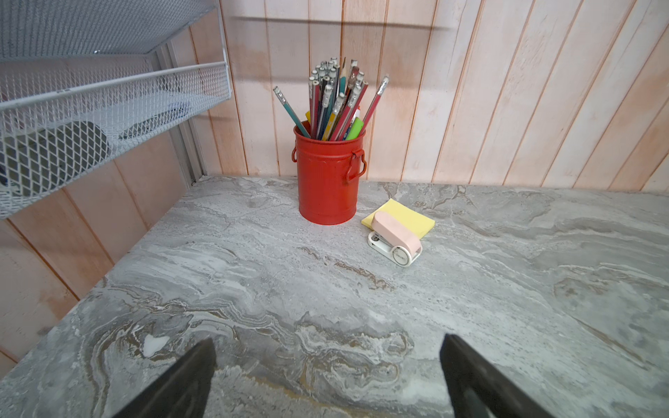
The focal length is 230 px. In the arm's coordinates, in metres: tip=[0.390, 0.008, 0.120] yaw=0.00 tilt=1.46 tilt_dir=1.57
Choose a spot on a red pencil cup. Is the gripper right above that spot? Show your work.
Red pencil cup: pixel (328, 182)
Spot straight below the gripper: below the image
Gap right in the image: about 0.001 m
Gap up in the image: about 0.217 m
Image right, in the arm's axes = (cos(yaw), sin(yaw)) = (cos(0.00), sin(0.00)) = (1.000, 0.000)
Image up, in the arm's axes = (-sin(yaw), cos(yaw)) = (0.000, 1.000)
Move = gap right * image right + gap up * image up = 0.001 * (1.000, 0.000) + 0.217 * (0.000, 1.000) = (0.001, 0.217) m
Goal = tip + move = (0.390, 0.008) + (0.001, 0.217) = (0.391, 0.225) m
Distance to move = sqrt(0.001^2 + 0.217^2) = 0.217 m
Lined up (within 0.02 m)? 0.217 >= 0.02, so no
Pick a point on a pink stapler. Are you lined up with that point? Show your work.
Pink stapler: pixel (396, 239)
Spot straight below the gripper: below the image
Gap right in the image: about 0.080 m
Gap up in the image: about 0.159 m
Image right, in the arm's axes = (cos(yaw), sin(yaw)) = (cos(0.00), sin(0.00)) = (1.000, 0.000)
Image up, in the arm's axes = (-sin(yaw), cos(yaw)) = (0.000, 1.000)
Move = gap right * image right + gap up * image up = 0.080 * (1.000, 0.000) + 0.159 * (0.000, 1.000) = (0.080, 0.159) m
Goal = tip + move = (0.390, 0.008) + (0.080, 0.159) = (0.470, 0.167) m
Distance to move = sqrt(0.080^2 + 0.159^2) = 0.178 m
Lined up (within 0.02 m)? 0.178 >= 0.02, so no
